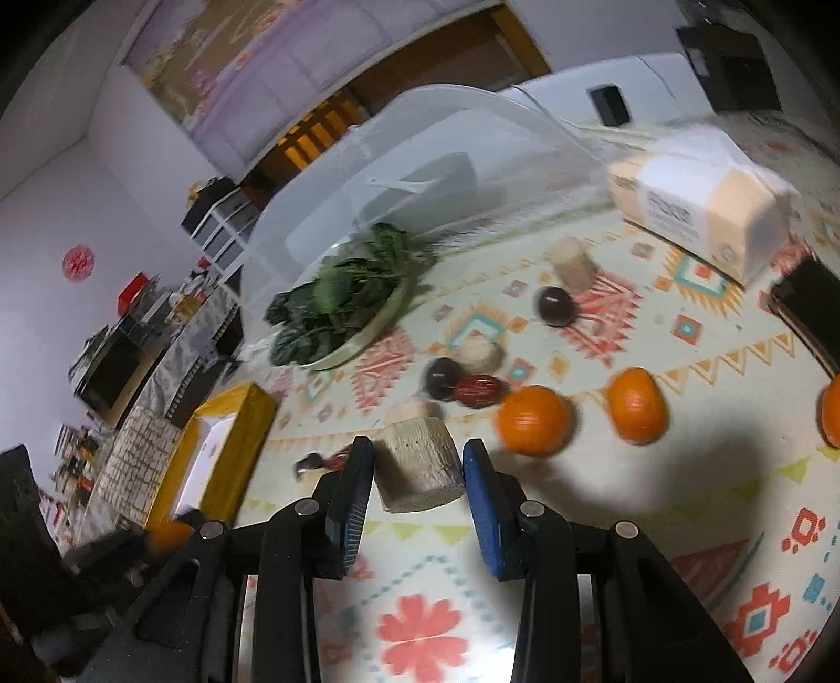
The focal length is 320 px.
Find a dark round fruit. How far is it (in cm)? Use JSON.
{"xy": [441, 375], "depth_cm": 20.4}
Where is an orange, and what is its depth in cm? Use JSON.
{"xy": [532, 418], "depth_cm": 13.9}
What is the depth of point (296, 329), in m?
0.332
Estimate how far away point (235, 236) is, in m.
1.300
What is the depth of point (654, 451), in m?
0.117
